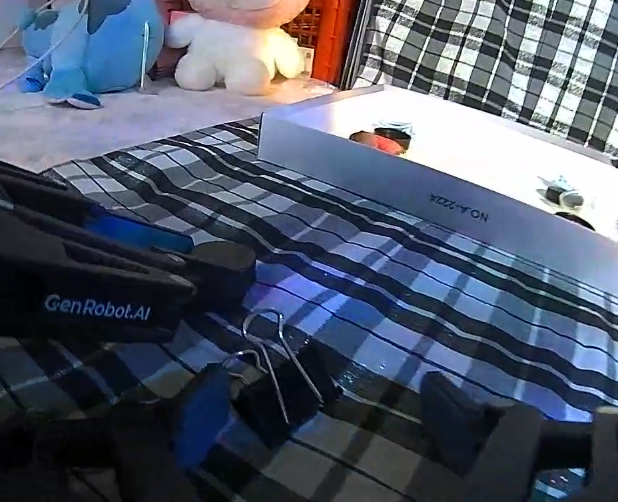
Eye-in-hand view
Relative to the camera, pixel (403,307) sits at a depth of 0.220 meters.
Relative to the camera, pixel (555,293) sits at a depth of 0.246 meters.
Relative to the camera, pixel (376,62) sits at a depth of 0.536 meters.
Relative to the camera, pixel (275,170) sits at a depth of 0.343 meters.
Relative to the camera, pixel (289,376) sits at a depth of 0.171 meters.
